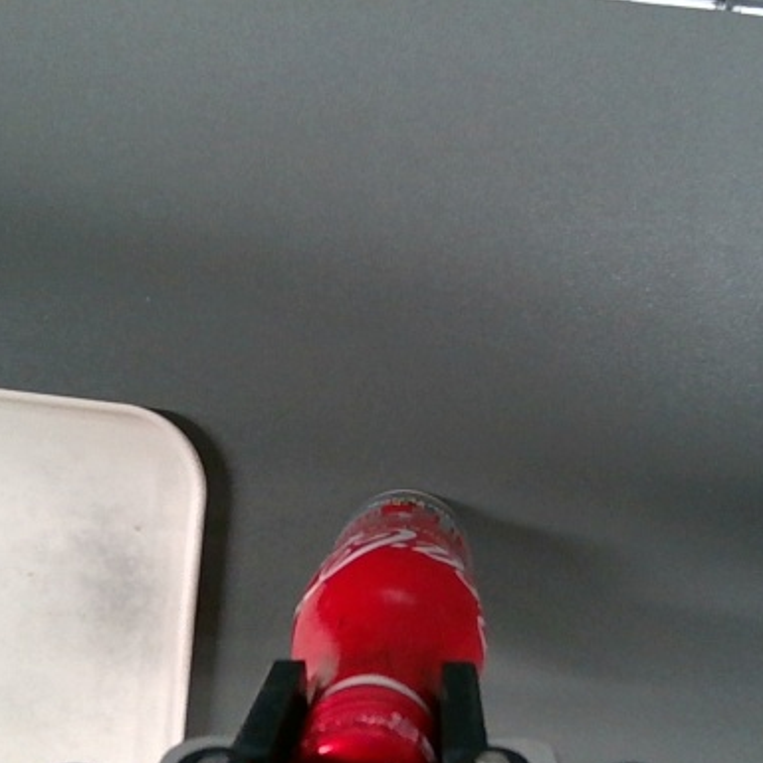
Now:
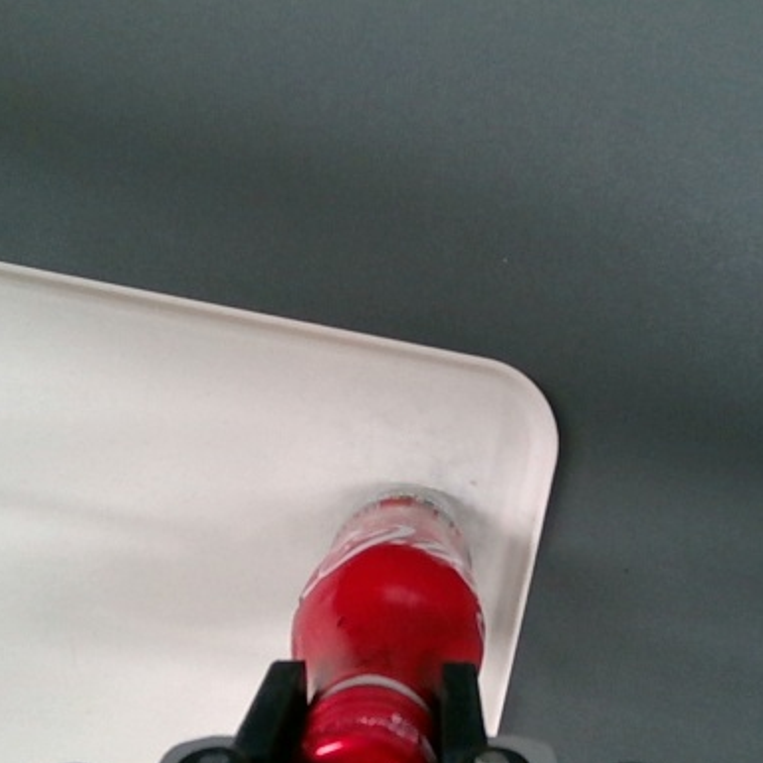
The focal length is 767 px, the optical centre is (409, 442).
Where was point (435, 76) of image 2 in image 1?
[51, 114]
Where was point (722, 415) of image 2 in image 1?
[381, 439]
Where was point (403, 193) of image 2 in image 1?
[32, 238]
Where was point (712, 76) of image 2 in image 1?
[335, 86]
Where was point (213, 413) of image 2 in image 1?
out of view
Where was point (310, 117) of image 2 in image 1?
out of view
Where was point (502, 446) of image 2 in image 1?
[158, 489]
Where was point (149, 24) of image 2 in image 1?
out of view
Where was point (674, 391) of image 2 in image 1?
[329, 418]
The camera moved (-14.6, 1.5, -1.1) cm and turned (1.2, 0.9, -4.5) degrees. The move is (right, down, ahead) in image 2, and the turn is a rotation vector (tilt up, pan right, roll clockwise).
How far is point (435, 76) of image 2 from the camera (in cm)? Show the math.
Same point in image 1: (51, 114)
Lens distortion: small
With the camera's turn undone = (51, 114) rotated by (-1.2, -0.9, 4.5) degrees = (66, 103)
Disparity in x = 66 - 435 = -369 px
Pixels from centre = 66 - 409 = -343 px
Depth = (focal length × move right - pixels from centre × move ahead) / disparity = (767 × (-14.6) - (-343) × (-1.1)) / (-369) = (-11198.2 - 377.3) / (-369) = -11575.5 / (-369) = 31.4 cm
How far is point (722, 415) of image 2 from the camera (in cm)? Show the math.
Same point in image 1: (381, 439)
Lens distortion: small
With the camera's turn undone = (381, 439) rotated by (-1.2, -0.9, 4.5) degrees = (369, 452)
Disparity in x = 369 - 722 = -353 px
Pixels from centre = 369 - 409 = -40 px
Depth = (focal length × move right - pixels from centre × move ahead) / disparity = (767 × (-14.6) - (-40) × (-1.1)) / (-353) = (-11198.2 - 44) / (-353) = -11242.2 / (-353) = 31.8 cm
